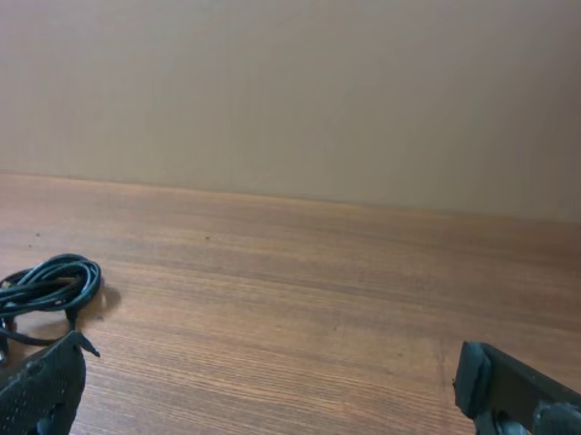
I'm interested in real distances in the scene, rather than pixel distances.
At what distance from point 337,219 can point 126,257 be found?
289 millimetres

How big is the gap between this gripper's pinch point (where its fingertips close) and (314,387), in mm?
234

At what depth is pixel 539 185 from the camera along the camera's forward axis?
1.850ft

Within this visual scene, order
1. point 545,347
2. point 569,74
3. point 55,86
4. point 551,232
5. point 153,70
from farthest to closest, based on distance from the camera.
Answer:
point 55,86 → point 153,70 → point 551,232 → point 569,74 → point 545,347

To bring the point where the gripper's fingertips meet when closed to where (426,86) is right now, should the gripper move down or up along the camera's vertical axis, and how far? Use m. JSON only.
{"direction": "up", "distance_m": 0.213}

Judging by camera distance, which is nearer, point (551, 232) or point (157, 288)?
point (157, 288)

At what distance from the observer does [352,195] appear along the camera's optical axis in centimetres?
62.2

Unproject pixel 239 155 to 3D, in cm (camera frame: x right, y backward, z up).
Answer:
(-8.3, -62.9, 10.0)

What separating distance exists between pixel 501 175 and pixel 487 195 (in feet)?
0.110

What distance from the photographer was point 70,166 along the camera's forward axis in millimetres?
697

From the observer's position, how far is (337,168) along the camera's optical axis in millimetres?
609

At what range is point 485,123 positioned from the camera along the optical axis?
54.3cm

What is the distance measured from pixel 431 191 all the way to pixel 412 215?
0.049m

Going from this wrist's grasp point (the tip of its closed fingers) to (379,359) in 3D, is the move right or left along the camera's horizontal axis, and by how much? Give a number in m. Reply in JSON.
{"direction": "right", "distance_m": 0.079}

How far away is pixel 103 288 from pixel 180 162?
0.966 ft

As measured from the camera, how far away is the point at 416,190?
1.970ft

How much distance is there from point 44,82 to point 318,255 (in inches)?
21.47

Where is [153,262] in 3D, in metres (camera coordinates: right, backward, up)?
(-0.162, -0.459, -0.054)

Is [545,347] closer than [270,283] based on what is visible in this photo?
Yes

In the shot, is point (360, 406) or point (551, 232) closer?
point (360, 406)

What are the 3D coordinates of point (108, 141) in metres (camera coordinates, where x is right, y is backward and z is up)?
(-0.313, -0.662, 0.130)

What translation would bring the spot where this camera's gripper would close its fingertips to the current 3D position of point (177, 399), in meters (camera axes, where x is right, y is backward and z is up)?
(-0.082, -0.197, -0.103)

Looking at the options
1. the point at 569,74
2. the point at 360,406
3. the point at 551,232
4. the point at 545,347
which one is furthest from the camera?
the point at 551,232

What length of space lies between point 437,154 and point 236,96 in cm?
30.8

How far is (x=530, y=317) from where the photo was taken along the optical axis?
0.388 m

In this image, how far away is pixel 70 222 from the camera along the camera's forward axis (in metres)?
0.547

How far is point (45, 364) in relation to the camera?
0.077 meters
